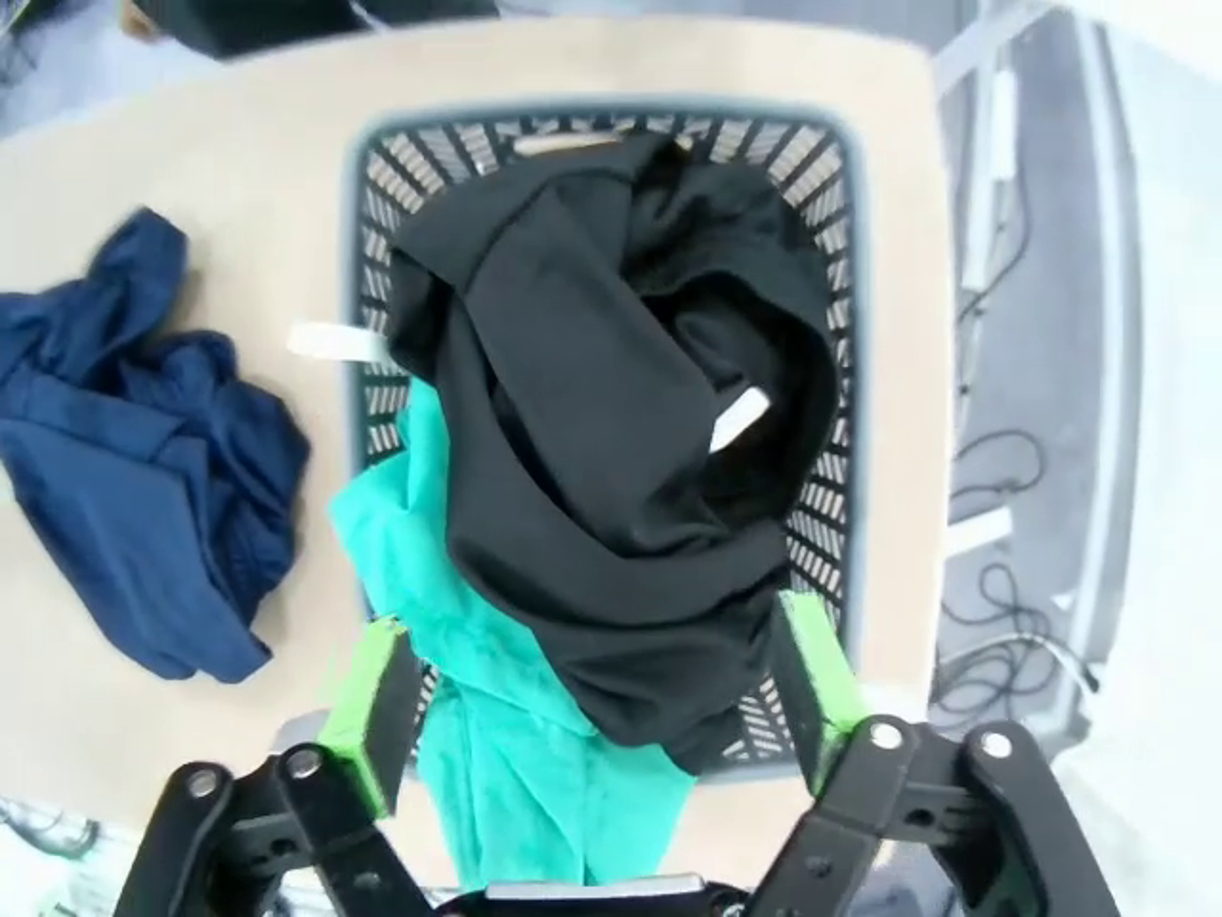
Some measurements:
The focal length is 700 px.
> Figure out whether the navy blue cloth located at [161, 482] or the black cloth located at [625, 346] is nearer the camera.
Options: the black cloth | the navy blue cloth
the black cloth
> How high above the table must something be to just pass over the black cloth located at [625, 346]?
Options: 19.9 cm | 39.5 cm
19.9 cm
